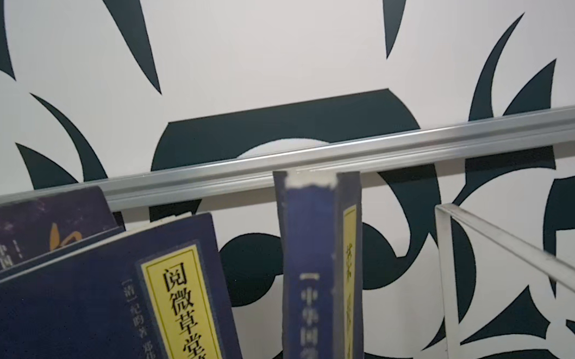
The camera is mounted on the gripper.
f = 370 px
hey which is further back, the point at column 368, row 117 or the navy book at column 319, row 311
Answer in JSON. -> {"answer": "point at column 368, row 117"}
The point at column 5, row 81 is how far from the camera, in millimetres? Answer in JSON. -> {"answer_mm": 415}
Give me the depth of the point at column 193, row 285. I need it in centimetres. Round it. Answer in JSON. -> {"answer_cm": 21}
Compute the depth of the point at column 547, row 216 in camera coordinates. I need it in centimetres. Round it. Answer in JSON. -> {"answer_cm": 37}
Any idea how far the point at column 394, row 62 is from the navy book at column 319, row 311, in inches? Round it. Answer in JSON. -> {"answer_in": 14}
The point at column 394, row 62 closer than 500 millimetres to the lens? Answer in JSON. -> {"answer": true}
